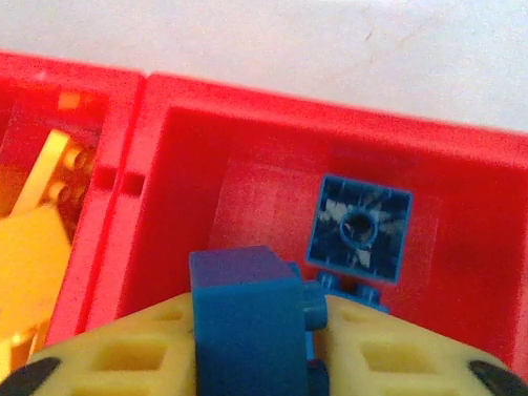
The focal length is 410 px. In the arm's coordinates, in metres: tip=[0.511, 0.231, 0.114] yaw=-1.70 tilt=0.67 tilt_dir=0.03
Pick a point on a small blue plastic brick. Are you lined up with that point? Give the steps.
Small blue plastic brick: pixel (366, 294)
Spot straight below the gripper: (264, 315)
Gap right in the picture ≈ 0.030 m
Gap up in the picture ≈ -0.001 m
Picture right, in the arm's axes = (cos(yaw), sin(yaw)) = (cos(-1.70), sin(-1.70)) = (-0.129, -0.992)
Picture up, in the arm's axes = (-sin(yaw), cos(yaw)) = (0.992, -0.129)
Move = gap right × picture right + gap up × picture up = 0.030 × (-0.129, -0.992) + (-0.001) × (0.992, -0.129) = (-0.005, -0.030) m
Goal = tip + move = (0.511, 0.231) + (-0.005, -0.030) = (0.506, 0.201) m
Distance to move = √((-0.005)² + (-0.030)²) = 0.030 m
Lined up (within 0.02 m)? 0.030 ≥ 0.02, so no
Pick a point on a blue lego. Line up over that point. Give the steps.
Blue lego: pixel (359, 231)
Spot straight below the gripper: (264, 315)
Gap right in the picture ≈ 0.028 m
Gap up in the picture ≈ 0.021 m
Picture right, in the arm's axes = (cos(yaw), sin(yaw)) = (cos(-1.70), sin(-1.70)) = (-0.129, -0.992)
Picture up, in the arm's axes = (-sin(yaw), cos(yaw)) = (0.992, -0.129)
Move = gap right × picture right + gap up × picture up = 0.028 × (-0.129, -0.992) + 0.021 × (0.992, -0.129) = (0.017, -0.030) m
Goal = tip + move = (0.511, 0.231) + (0.017, -0.030) = (0.528, 0.201) m
Distance to move = √(0.017² + (-0.030)²) = 0.034 m
Lined up before the move (within 0.02 m)? 0.034 ≥ 0.02, so no
